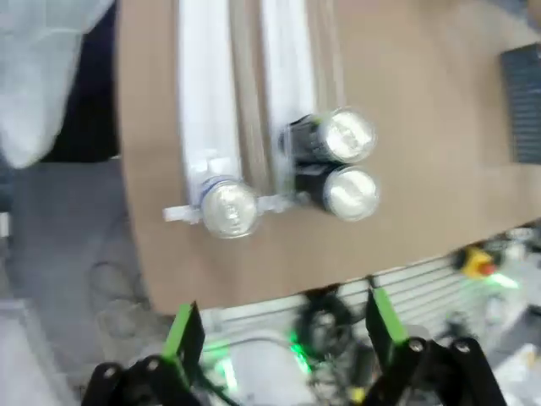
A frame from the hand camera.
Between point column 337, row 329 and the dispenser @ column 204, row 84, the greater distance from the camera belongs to point column 337, row 329.
